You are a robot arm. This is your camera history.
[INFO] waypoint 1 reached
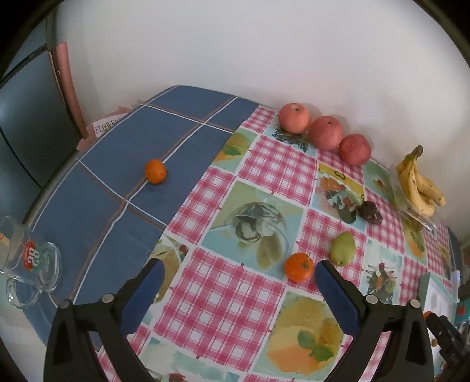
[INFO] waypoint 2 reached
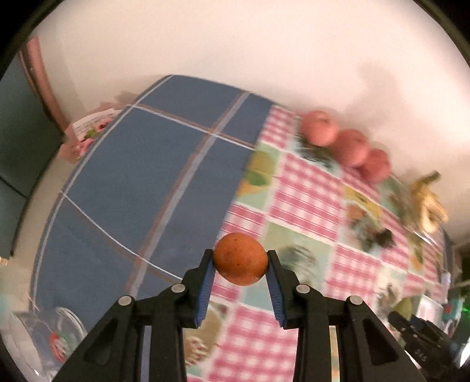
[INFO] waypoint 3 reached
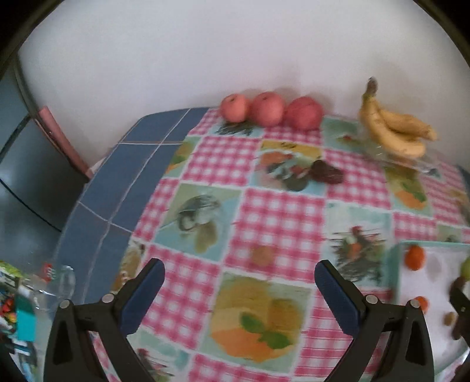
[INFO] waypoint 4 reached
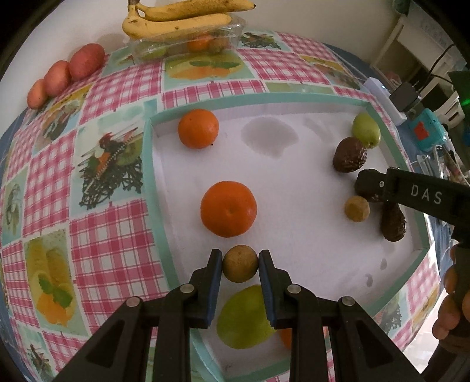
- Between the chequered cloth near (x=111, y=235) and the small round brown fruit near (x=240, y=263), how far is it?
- About 4.5 inches apart.
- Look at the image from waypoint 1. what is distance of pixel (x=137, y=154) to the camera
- Roughly 11.2 inches from the viewpoint.
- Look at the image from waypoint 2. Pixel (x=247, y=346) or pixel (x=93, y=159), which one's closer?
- Looks like pixel (x=247, y=346).
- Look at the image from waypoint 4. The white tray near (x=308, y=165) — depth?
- It's about 6.5 inches away.
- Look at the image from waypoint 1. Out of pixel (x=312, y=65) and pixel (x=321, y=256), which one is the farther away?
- Pixel (x=312, y=65) is the farther one.
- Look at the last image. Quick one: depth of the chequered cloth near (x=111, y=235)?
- That's 5.1 inches.
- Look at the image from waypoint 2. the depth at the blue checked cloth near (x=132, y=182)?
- 9.1 inches or so.
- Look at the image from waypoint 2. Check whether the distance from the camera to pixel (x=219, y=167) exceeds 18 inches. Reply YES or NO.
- NO.
